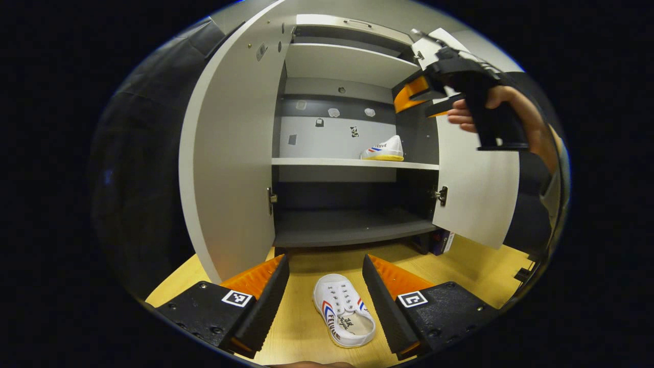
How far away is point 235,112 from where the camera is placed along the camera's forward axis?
13.7cm

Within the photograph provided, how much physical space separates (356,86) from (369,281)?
2.600 feet

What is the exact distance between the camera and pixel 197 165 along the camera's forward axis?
3.53 inches

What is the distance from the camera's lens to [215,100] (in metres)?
0.093

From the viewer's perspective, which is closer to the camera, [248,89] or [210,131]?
[210,131]

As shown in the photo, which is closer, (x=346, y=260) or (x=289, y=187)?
(x=346, y=260)

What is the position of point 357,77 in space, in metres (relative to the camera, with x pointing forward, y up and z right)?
(0.547, 0.533, 0.130)

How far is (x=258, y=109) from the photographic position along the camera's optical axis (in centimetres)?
21.2

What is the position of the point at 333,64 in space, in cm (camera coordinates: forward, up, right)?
(44.8, 52.1, 2.5)

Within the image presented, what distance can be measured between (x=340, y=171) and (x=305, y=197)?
0.170 m

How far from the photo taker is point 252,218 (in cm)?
21.7

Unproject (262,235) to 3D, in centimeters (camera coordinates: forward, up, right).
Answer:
(26.0, -9.9, -11.4)

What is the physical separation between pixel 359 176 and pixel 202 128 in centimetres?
58.9

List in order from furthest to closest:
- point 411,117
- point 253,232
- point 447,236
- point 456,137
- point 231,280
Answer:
1. point 411,117
2. point 447,236
3. point 456,137
4. point 253,232
5. point 231,280

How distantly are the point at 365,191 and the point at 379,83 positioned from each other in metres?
0.567

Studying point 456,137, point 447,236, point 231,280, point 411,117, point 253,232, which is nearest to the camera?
point 231,280

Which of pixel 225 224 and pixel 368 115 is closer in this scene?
pixel 225 224

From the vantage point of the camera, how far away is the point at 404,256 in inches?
16.80

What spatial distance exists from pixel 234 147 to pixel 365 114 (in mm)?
639

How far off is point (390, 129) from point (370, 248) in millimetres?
580

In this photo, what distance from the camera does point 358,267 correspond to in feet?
1.300

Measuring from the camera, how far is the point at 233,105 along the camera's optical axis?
0.129 m

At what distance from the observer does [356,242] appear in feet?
1.127
